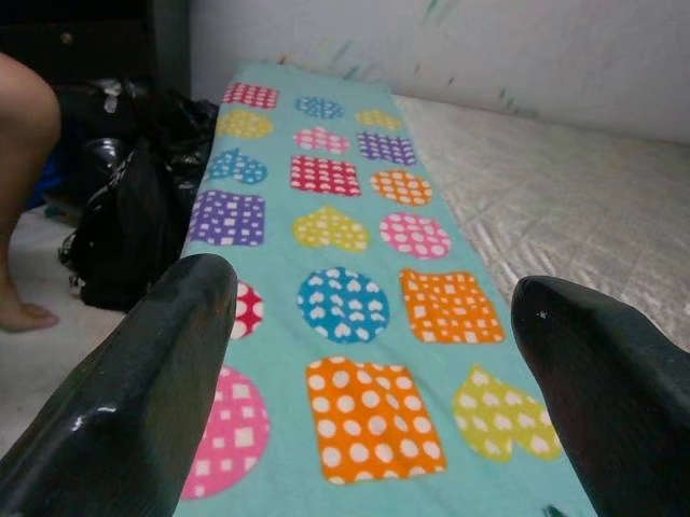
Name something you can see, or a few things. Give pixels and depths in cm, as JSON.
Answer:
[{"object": "blanket", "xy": [345, 236], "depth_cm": 69.0}]

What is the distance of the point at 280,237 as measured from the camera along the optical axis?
25.69 inches

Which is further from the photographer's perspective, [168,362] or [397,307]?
[397,307]

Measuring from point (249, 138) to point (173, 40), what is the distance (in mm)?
360

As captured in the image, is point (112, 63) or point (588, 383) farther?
point (112, 63)

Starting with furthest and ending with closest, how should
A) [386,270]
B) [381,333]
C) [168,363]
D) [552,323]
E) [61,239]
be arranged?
1. [61,239]
2. [386,270]
3. [381,333]
4. [552,323]
5. [168,363]

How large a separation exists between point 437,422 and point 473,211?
1.618 ft

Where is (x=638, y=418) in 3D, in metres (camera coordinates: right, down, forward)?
(0.041, 0.023, 0.062)

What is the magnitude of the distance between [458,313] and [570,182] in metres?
0.667

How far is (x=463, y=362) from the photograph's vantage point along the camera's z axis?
53.7 cm

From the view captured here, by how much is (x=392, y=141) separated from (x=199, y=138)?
42.6 cm

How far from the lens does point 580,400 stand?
76mm

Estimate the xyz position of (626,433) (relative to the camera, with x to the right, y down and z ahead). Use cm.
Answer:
(4.1, 2.6, 6.4)

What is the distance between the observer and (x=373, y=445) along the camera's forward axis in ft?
1.404

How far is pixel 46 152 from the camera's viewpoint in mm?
732

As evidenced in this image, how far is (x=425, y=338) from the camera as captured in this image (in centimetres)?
55.7

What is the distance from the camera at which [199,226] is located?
631mm

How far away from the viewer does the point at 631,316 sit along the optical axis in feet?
0.242
